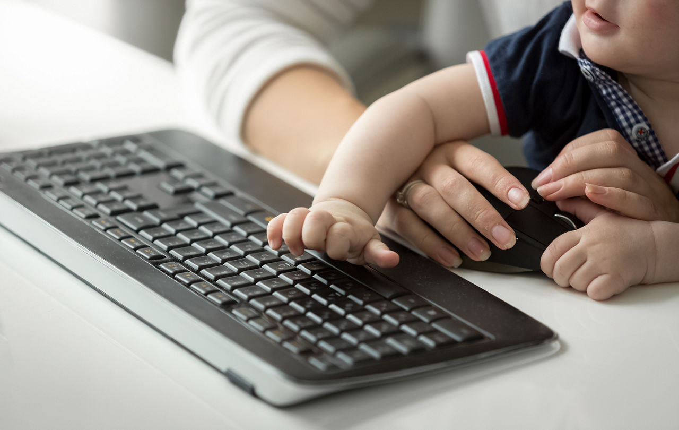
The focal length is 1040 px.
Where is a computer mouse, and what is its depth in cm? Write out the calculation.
Position in the image: (525, 228)
Endpoints: (498, 270), (538, 171)
Size in pixels = √((538 - 498)² + (270 - 171)²) = 107 px
Actual size ≈ 6.3 cm
Distance = focal length · actual size / size in pixels = 1040 · 6.3 / 107 = 61.2 cm
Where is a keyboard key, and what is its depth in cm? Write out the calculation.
Position in the image: (456, 329)
Endpoints: (432, 323), (482, 337)
Size in pixels = √((482 - 432)² + (337 - 323)²) = 52 px
Actual size ≈ 2.6 cm
Distance = focal length · actual size / size in pixels = 1040 · 2.6 / 52 = 52.0 cm
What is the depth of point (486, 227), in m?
0.606
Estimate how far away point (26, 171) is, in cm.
64.3
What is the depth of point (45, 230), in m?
0.584
